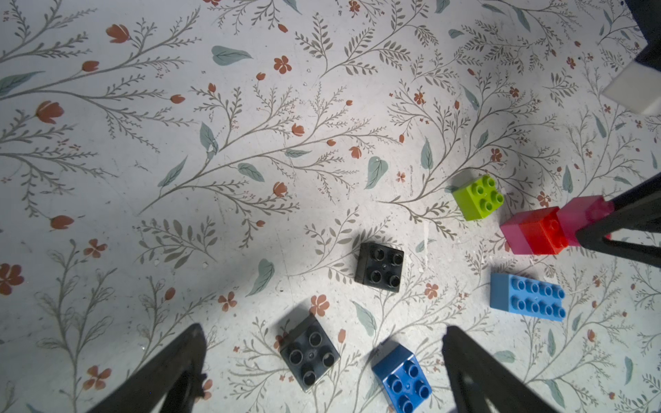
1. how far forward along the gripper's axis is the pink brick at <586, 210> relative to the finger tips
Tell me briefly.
About 4 inches, forward only.
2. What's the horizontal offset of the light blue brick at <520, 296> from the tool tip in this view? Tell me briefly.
Should be 7 inches right.
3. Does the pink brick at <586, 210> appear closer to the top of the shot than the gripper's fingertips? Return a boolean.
True.
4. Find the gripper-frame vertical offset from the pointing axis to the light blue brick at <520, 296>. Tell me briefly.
Shift 3 inches down.
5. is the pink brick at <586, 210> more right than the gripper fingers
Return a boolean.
true
